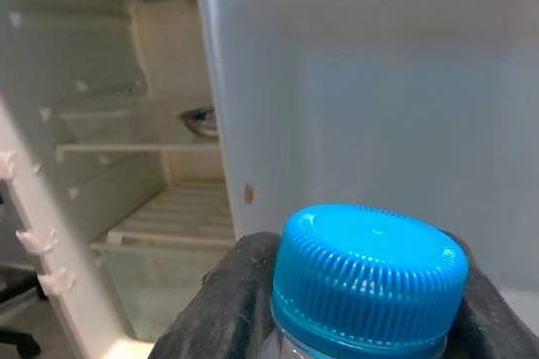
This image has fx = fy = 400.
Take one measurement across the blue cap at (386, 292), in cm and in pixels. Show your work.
True size ~ 3.1 cm
Edge pixels: (276, 265), (456, 310)
Size in the image = sqrt((456 - 276)**2 + (310 - 265)**2) = 186 px
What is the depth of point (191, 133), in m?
0.610
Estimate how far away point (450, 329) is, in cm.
6.8
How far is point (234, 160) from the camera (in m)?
0.310
